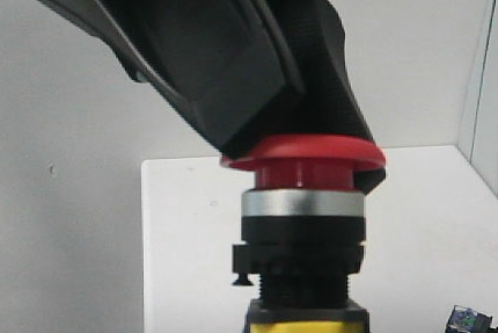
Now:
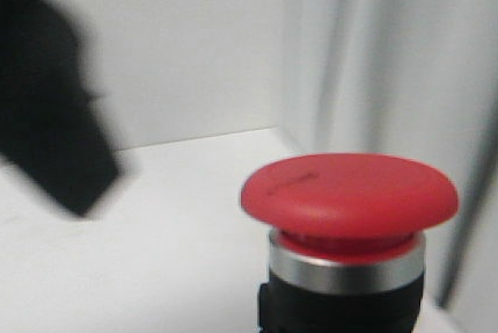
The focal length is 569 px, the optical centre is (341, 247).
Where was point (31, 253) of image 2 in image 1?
[227, 239]
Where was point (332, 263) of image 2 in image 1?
moved
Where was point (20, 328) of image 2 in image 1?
[211, 306]
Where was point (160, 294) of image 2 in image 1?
hidden
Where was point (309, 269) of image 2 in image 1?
moved
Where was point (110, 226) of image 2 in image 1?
hidden
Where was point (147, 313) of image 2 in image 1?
hidden
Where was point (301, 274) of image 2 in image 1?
moved
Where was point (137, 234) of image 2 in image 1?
hidden
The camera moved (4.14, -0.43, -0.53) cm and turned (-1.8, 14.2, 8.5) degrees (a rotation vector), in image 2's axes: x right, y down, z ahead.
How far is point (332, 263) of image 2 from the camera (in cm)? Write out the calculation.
Match in image 1: it moved, so can't triangulate
Depth by eye ≈ 9.1 cm
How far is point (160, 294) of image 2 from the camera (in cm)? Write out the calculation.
Match in image 1: hidden, so can't triangulate
Depth by eye ≈ 62.4 cm
